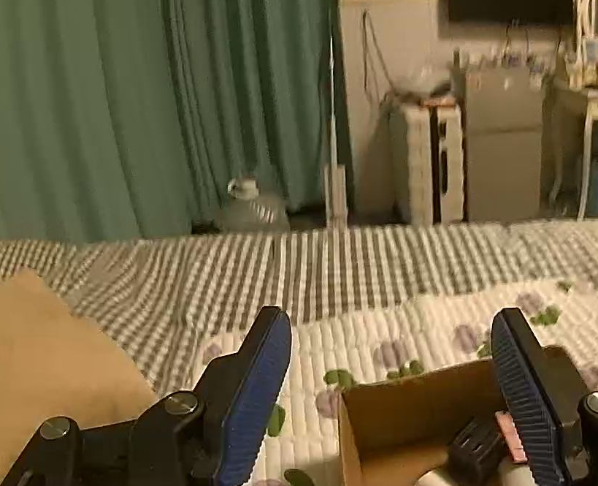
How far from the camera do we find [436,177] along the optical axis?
71.40 inches

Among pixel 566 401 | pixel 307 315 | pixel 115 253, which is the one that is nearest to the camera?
pixel 566 401

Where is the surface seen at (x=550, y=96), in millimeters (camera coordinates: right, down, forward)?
(1192, -696, 1818)

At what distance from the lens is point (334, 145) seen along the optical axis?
2181mm

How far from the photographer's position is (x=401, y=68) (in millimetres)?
2005

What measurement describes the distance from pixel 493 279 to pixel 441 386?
272mm

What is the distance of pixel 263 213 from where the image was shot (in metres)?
2.035

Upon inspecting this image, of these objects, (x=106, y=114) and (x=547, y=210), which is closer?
(x=106, y=114)

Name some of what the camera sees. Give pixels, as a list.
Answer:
- open cardboard box (353,441)

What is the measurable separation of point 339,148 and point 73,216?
4.609ft

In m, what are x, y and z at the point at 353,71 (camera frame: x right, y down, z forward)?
(0.247, -0.827, 2.039)

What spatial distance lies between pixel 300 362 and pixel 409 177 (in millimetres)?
1463

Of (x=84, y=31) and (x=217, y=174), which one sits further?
(x=217, y=174)

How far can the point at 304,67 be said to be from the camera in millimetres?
2015

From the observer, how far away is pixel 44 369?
31.0 centimetres

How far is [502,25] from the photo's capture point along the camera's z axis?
1826mm

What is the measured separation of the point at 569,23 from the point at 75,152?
87.84 inches

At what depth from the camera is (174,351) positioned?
0.517 metres
